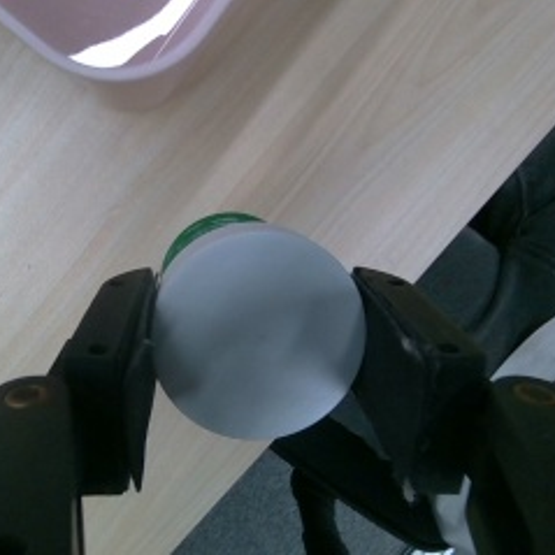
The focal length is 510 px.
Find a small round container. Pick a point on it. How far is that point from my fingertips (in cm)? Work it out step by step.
Where the fingertips would meet: pixel (247, 310), depth ≈ 11.4 cm
Small round container: pixel (261, 316), depth ≈ 9.1 cm
Ahead = object depth - fingertip depth = 9.1 - 11.4 = -2.3 cm
Right of the fingertips ≈ 0.1 cm
Down from the fingertips ≈ 0.0 cm
Total distance = √(ahead² + right² + down²) = √((-2.3)² + 0.1² + 0.0²) = 2.3 cm
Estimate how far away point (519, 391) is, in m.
0.068
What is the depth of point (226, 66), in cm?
23.5
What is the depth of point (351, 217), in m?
0.260
